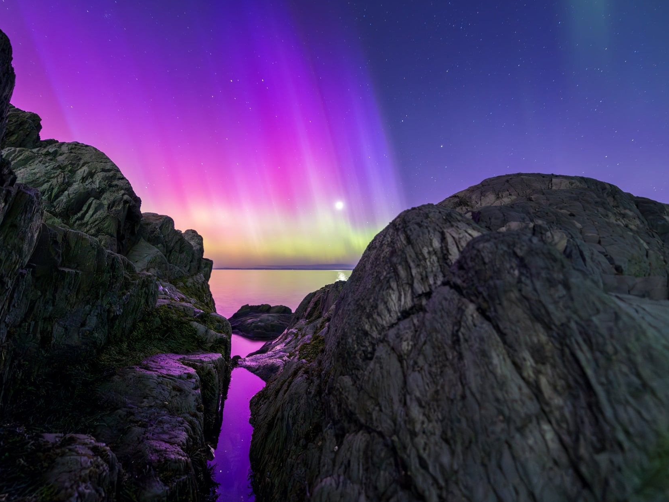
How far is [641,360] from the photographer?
641 centimetres

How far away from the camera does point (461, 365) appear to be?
8971mm

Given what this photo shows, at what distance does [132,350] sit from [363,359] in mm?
18998

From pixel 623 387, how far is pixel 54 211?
52.7 meters

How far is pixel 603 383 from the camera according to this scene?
6.60 meters

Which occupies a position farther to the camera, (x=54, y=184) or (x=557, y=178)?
(x=54, y=184)

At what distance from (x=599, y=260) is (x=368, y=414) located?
1335cm

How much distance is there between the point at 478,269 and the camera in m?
9.80

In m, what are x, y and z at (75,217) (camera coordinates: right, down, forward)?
(-33.02, -4.42, 36.94)

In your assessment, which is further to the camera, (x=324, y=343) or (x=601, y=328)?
(x=324, y=343)

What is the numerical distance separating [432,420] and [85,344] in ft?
68.5

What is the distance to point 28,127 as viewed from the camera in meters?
40.8

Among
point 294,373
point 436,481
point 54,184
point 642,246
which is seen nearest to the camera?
point 436,481

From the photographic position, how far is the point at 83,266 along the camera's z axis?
18.9 metres

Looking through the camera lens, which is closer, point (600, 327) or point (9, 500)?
point (600, 327)

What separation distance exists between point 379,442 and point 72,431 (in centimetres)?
1450

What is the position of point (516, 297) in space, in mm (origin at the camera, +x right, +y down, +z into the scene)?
(6326, 1583, 8531)

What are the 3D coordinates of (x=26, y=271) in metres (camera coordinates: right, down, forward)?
(-13.91, 0.91, 13.29)

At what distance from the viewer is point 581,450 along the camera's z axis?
642 centimetres

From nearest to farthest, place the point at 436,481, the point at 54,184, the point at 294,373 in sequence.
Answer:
the point at 436,481
the point at 294,373
the point at 54,184

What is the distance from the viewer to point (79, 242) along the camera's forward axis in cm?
1907

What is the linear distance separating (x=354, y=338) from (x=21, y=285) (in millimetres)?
15457

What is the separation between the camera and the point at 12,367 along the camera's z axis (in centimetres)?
1305
